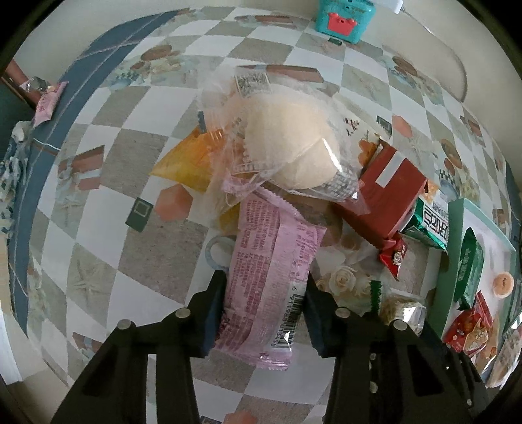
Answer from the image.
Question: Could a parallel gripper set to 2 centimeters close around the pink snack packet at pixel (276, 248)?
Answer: Nope

